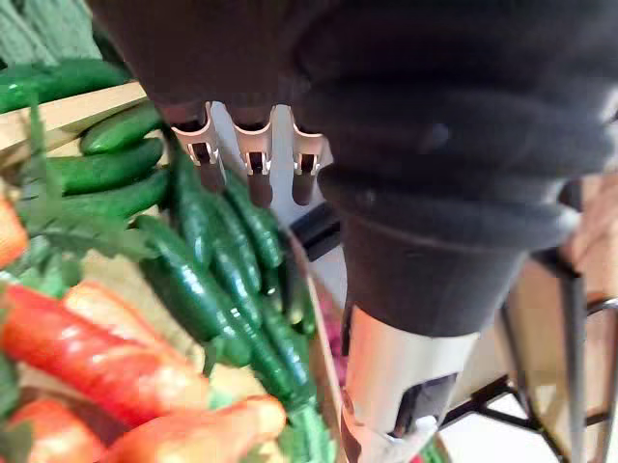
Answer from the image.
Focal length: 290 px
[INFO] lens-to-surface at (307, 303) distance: 0.434 m
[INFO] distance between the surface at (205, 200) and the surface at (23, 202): 0.175 m
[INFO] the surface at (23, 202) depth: 0.154 m
